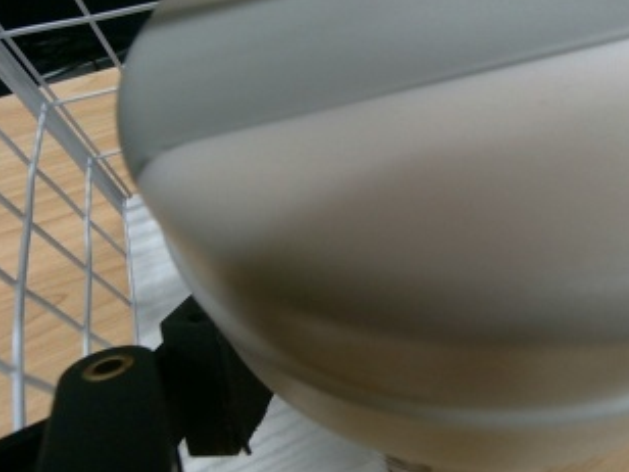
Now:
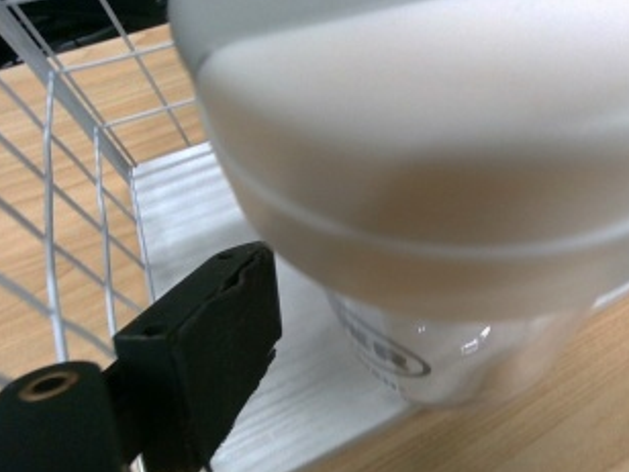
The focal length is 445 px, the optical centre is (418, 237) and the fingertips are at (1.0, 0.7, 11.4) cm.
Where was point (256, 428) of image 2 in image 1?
out of view
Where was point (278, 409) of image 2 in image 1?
[268, 464]
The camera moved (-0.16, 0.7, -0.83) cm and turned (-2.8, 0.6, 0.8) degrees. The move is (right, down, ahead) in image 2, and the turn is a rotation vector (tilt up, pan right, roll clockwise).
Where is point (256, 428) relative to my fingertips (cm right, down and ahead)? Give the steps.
In image 1: out of view, so can't triangulate
Depth by eye ≈ 13.5 cm
Right of the camera = (x − centre x) × depth ÷ focal length = (256 − 418) × 13.5 ÷ 445 = -4.9 cm
Down from the camera = (y − centre y) × depth ÷ focal length = (428 − 237) × 13.5 ÷ 445 = 5.8 cm
Offset = (right, down, depth) − fingertips = (-4.9, 5.8, 13.5) − (1.0, 0.7, 11.4) = (-5.9, 5.1, 2.1) cm
Between the fingers? no
